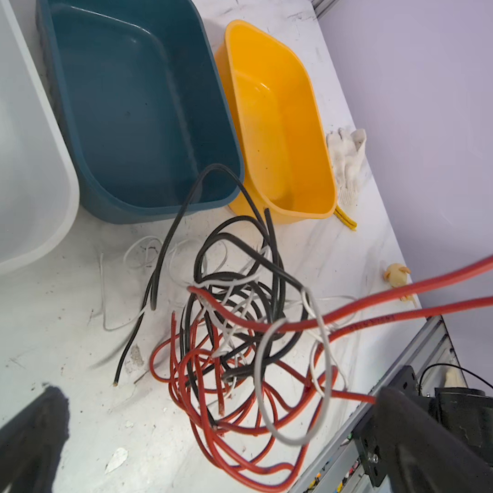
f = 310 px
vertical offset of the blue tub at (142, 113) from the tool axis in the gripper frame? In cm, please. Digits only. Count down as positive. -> -4.3
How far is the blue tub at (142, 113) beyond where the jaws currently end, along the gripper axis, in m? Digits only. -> 0.294
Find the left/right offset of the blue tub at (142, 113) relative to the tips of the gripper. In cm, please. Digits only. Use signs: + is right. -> -8.5
